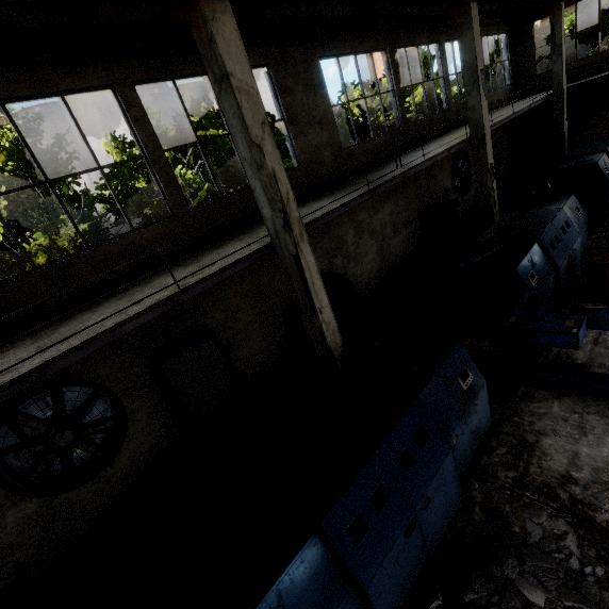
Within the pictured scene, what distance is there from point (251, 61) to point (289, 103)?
136 cm

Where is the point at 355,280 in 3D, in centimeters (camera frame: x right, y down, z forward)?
(177, -84, 1185)

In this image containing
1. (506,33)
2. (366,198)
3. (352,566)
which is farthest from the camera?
(506,33)

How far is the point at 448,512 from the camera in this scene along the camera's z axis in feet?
15.9

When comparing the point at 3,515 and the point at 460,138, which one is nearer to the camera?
the point at 3,515

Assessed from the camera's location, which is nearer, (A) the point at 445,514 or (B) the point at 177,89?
(A) the point at 445,514

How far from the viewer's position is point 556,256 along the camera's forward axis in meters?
8.04

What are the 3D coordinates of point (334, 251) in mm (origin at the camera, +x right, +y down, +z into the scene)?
(993, -1722, 11054)

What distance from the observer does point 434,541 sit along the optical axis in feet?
15.1

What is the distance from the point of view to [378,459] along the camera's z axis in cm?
414

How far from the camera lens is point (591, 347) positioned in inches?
272

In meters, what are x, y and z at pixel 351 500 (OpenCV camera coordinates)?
(0.53, 2.20, 3.82)

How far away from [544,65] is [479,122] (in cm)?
1625

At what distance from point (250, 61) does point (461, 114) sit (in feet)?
38.9

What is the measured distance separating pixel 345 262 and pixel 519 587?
29.6 ft

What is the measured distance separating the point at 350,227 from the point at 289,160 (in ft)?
57.9

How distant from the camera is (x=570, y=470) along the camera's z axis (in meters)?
4.99

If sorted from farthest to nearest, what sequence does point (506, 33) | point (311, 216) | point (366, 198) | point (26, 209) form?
point (506, 33), point (26, 209), point (366, 198), point (311, 216)

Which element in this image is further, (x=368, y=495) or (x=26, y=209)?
(x=26, y=209)

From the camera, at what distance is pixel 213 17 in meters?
4.75

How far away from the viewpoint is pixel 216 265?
598 centimetres

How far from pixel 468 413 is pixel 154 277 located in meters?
6.26

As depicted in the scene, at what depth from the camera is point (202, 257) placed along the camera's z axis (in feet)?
23.7
